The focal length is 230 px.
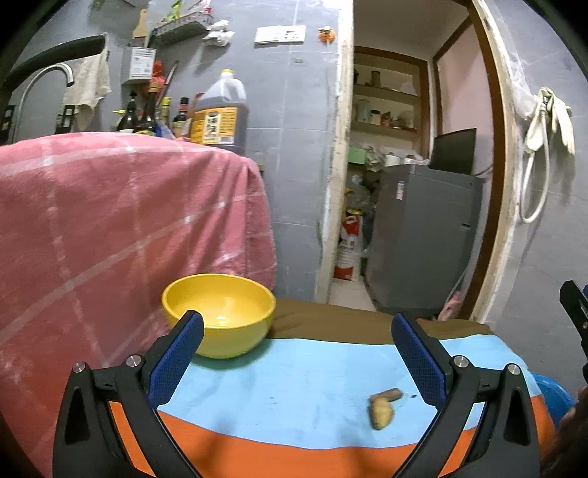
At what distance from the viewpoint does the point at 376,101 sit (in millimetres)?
1604

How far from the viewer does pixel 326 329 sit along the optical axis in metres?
0.30

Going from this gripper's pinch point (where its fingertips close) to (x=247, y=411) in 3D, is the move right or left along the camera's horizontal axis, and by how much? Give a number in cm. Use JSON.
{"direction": "left", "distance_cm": 4.6}

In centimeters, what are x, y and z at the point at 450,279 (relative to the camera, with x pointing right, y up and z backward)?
(85.5, -17.6, -102.6)

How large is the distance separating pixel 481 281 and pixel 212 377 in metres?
1.00

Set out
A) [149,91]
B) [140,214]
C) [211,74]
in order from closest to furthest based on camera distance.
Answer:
1. [140,214]
2. [149,91]
3. [211,74]

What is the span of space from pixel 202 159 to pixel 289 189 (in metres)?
0.38

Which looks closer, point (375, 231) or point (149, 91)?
point (149, 91)

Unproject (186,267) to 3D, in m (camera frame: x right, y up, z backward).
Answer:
(-0.165, -0.030, -0.312)

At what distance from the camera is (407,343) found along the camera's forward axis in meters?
0.09

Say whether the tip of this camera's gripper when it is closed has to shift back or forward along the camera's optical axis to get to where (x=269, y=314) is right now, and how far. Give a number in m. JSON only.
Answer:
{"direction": "forward", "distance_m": 0.104}

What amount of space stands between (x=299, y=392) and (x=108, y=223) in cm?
25.3

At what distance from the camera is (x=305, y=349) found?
26.0 centimetres

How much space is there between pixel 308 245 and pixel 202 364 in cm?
52.9

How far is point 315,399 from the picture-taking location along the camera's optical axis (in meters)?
0.19

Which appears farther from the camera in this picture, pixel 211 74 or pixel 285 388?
pixel 211 74

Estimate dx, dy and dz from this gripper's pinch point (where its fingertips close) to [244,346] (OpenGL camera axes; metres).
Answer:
(-0.055, -0.072, -0.091)

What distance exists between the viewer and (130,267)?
0.643ft

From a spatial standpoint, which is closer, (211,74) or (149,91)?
(149,91)

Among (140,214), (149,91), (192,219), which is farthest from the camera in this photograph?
(149,91)

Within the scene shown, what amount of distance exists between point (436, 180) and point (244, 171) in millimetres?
919

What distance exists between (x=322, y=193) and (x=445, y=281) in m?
0.91

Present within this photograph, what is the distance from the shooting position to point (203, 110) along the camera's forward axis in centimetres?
42.8

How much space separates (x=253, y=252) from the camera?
0.57m

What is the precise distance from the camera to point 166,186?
0.778ft

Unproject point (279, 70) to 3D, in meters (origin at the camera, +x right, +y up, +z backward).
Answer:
(-0.050, 0.568, -0.555)

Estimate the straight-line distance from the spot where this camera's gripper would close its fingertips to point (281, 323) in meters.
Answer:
0.20
